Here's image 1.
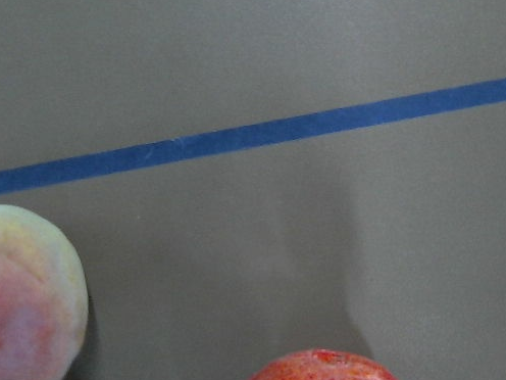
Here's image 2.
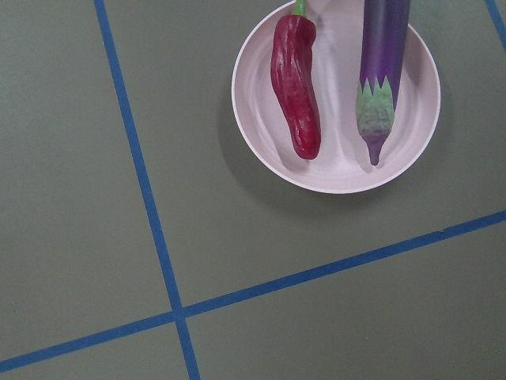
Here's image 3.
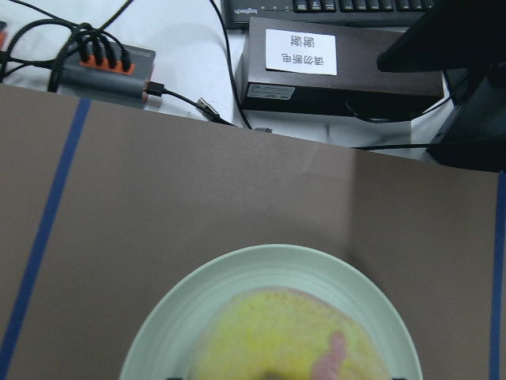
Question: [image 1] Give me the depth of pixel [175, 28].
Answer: 0.202 m or so.

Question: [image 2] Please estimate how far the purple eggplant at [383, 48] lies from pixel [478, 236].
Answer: ~0.204 m

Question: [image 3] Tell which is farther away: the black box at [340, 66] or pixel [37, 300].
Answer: The black box at [340, 66].

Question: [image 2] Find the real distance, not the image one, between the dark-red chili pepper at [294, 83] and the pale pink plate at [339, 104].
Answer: I get 0.061 m.

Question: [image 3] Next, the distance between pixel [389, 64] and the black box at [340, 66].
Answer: I get 0.084 m.

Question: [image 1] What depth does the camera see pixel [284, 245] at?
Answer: It's about 0.206 m away.

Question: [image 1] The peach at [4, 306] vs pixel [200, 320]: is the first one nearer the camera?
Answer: Yes.

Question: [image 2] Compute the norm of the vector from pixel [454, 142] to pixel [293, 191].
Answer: Best guess: 0.171 m.

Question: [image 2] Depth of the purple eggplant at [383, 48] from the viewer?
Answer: About 0.329 m.

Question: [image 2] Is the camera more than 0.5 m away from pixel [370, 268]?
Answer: No.

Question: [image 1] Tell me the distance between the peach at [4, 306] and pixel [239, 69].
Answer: About 0.125 m apart.

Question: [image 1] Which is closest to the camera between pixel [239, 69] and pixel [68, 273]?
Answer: Looks like pixel [68, 273].

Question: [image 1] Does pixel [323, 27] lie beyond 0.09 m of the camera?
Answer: Yes.

